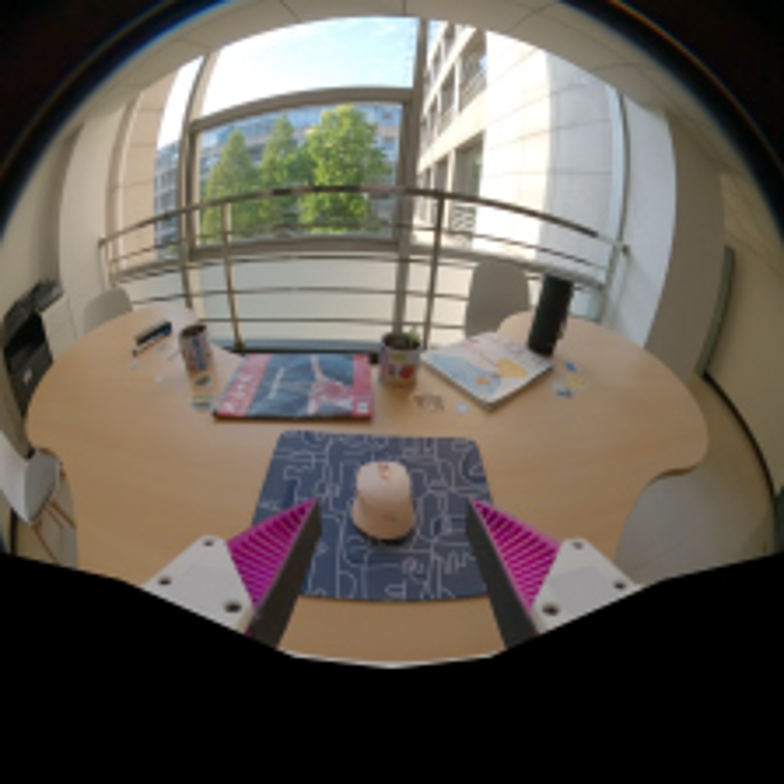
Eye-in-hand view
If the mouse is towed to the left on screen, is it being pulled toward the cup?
Yes.

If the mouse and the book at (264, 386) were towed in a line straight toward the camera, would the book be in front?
No.

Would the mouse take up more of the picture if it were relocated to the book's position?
No.

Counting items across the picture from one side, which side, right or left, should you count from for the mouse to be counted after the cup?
Left.

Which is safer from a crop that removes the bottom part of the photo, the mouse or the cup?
The cup.

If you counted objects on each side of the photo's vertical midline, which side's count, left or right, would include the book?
Left.

